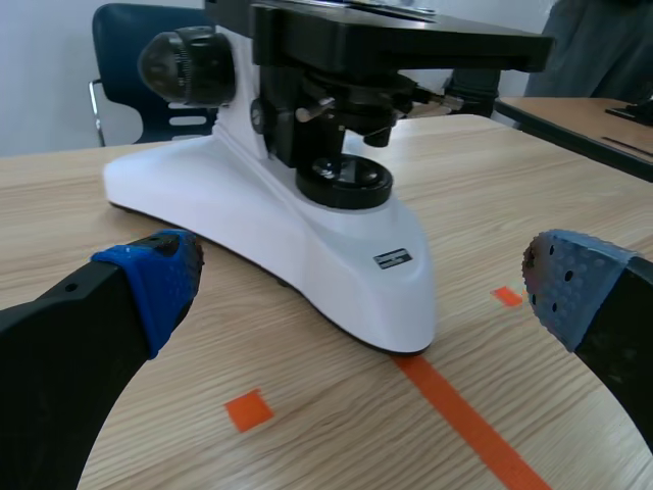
* **the surface at (302,321) / the surface at (536,34) distance:** 8.2 inches.
* **range to the surface at (207,37):** 10.8 inches.
* **the surface at (302,321) observed depth:** 10.5 inches.
* **distance camera to the surface at (142,275):** 3.5 inches.
* **additional distance the surface at (194,97) beyond the surface at (368,60):** 5.3 inches.
* **the surface at (638,348) depth (from camera):** 3.1 inches.
* **depth at the surface at (536,34):** 7.8 inches.
